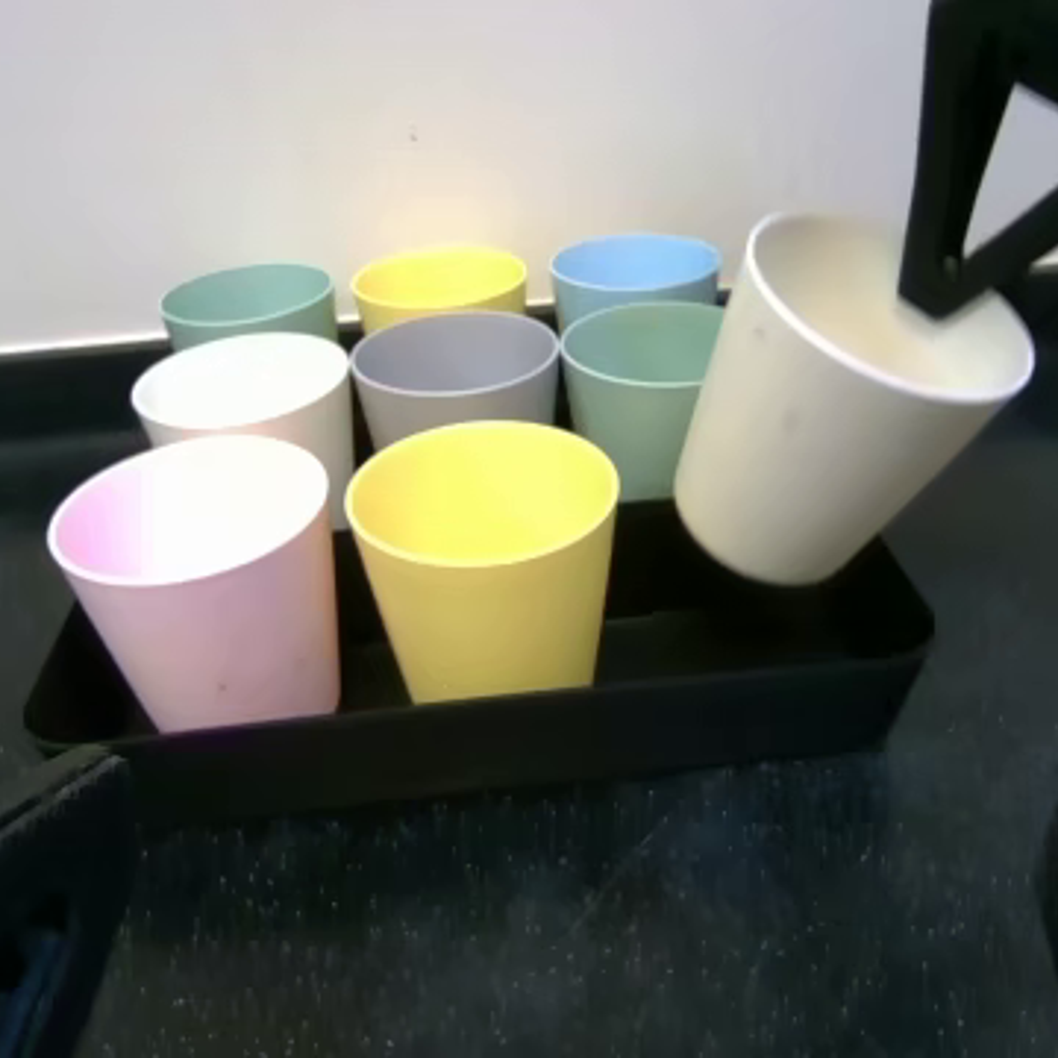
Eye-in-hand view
### Find the distance between the yellow cup at pixel (x=483, y=498) and the white cup at pixel (x=856, y=386). Tell me briefly.
Around 122 millimetres, point to point.

### How wide is the yellow cup at pixel (x=483, y=498) where the fingers would close on it? Answer in a sentence.
It measures about 62 millimetres.

### Looking at this photo, is the white cup at pixel (x=856, y=386) or the yellow cup at pixel (x=483, y=498) farther from where the picture was taken? Answer in a sentence.
The yellow cup is deeper.

### Distance of the black tray from the lens? Tell me briefly.
271 millimetres or so.

